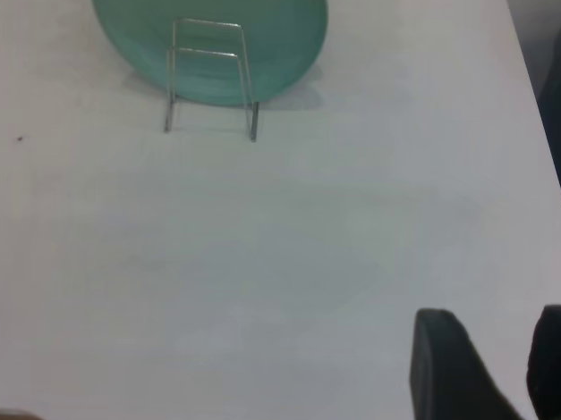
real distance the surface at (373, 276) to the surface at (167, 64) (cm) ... 27.7
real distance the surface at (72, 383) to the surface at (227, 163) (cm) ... 23.2
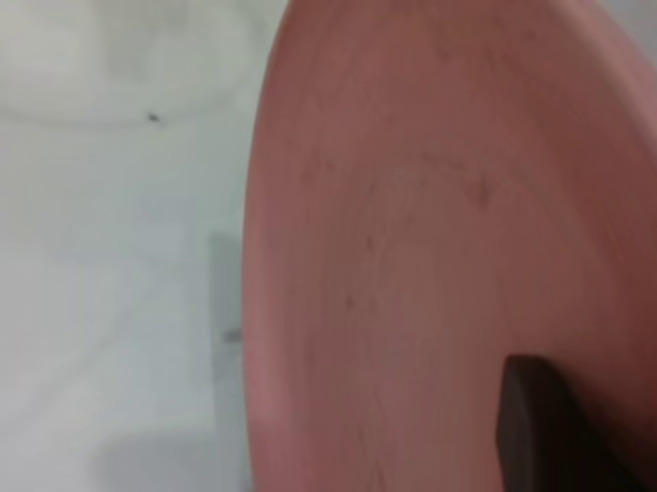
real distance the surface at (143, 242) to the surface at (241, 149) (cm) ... 8.7
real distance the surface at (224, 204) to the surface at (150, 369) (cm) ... 10.7
